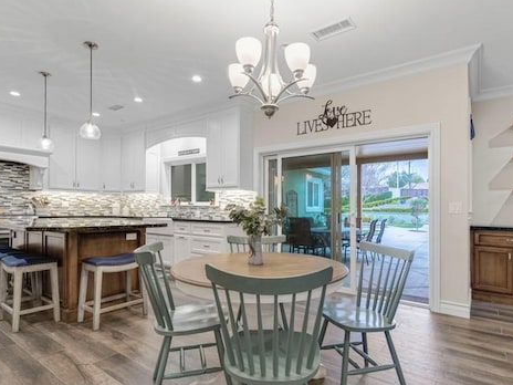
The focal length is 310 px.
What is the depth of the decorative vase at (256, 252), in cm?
207.8
